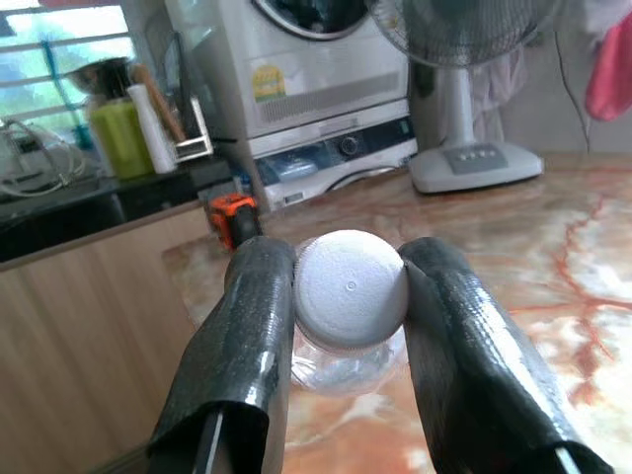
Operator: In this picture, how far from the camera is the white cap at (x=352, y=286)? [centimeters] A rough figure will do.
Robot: 9
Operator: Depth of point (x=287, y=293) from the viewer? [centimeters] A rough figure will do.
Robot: 8
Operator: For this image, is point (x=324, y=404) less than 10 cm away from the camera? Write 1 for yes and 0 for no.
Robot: 0
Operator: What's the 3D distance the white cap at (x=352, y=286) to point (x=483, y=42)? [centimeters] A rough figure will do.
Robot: 79
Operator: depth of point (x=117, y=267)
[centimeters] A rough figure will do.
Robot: 102
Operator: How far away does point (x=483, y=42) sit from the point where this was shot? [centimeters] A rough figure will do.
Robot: 72
